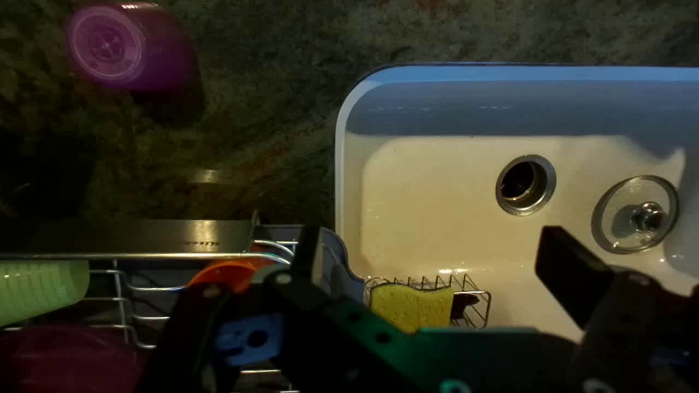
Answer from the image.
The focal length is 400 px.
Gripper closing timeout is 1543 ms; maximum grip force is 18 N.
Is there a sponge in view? Yes, there is a sponge in a wire holder.
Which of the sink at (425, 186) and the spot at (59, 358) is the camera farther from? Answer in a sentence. Of the sink at (425, 186) and the spot at (59, 358), the one sitting further away is the sink.
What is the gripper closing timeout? 1543 ms
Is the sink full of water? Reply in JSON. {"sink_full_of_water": false}
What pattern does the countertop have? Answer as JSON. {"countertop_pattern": "mottled, stone-like"}
